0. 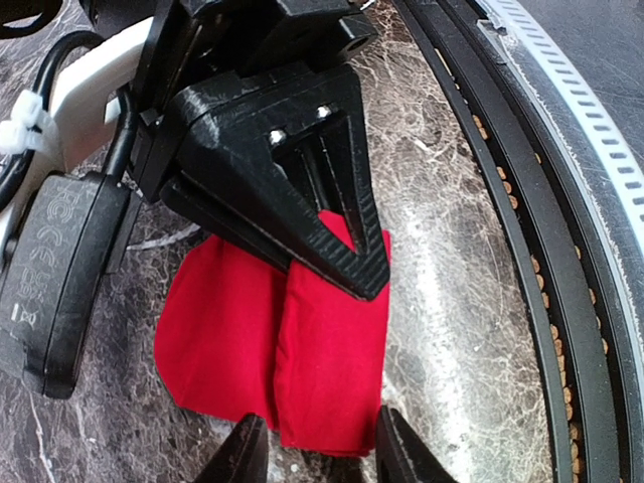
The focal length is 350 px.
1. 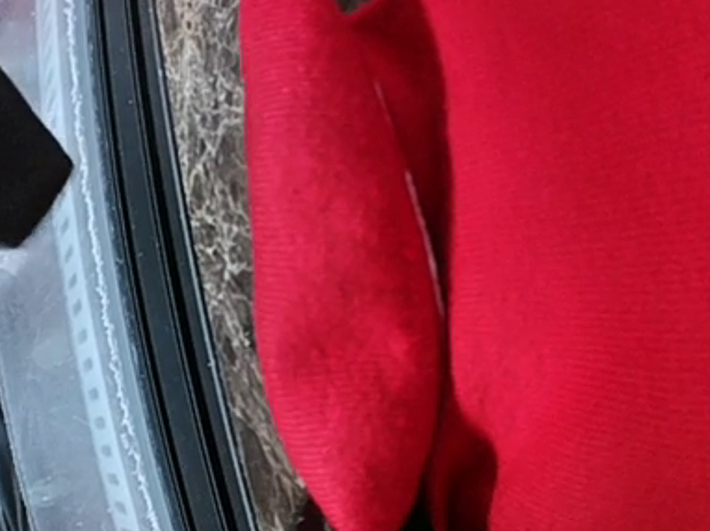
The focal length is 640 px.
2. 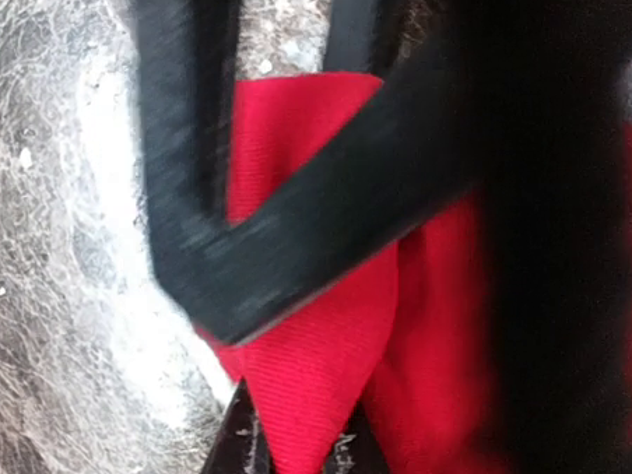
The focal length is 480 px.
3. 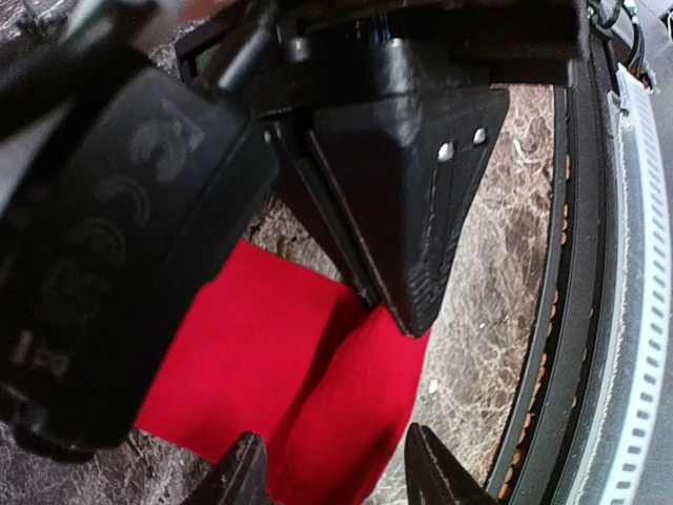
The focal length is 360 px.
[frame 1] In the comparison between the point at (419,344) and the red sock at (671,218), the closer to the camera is the red sock at (671,218).
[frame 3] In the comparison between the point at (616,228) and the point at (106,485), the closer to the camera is the point at (106,485).
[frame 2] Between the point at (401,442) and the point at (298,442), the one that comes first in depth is the point at (298,442).
